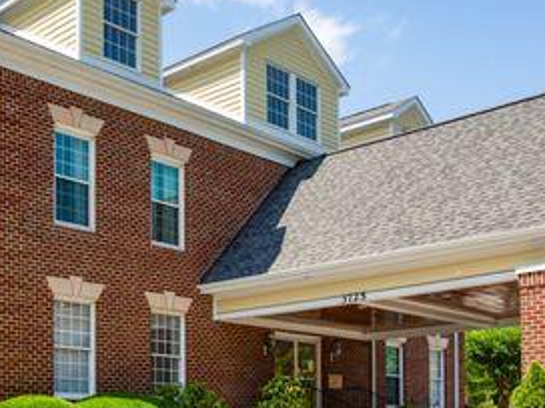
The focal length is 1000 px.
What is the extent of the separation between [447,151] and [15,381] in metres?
10.3

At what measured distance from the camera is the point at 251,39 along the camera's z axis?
2527cm

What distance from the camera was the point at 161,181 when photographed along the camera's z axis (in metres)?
22.1

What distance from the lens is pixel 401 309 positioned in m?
21.8

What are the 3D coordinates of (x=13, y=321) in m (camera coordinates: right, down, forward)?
(-4.74, 2.14, 17.95)

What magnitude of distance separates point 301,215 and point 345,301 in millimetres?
3557

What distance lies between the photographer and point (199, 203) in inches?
900

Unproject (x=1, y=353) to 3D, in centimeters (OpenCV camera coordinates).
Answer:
(-489, 269, 1766)

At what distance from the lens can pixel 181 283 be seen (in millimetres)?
21919

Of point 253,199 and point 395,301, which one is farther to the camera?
point 253,199

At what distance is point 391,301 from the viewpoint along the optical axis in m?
20.6

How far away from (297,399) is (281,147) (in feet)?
22.3

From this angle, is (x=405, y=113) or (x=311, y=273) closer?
(x=311, y=273)

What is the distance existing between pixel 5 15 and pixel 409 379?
15.1 m

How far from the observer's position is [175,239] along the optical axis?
22294 mm

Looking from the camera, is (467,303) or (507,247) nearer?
(507,247)

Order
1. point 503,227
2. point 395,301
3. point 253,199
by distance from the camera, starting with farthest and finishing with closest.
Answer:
point 253,199, point 395,301, point 503,227

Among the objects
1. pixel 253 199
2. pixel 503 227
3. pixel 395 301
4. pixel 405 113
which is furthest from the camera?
pixel 405 113

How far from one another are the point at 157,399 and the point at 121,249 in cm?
337

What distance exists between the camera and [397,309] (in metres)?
21.8

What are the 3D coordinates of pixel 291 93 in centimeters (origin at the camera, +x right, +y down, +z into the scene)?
(49, -294, 2678)

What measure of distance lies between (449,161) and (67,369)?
9.02 meters

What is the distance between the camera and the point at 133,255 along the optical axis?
20.8m
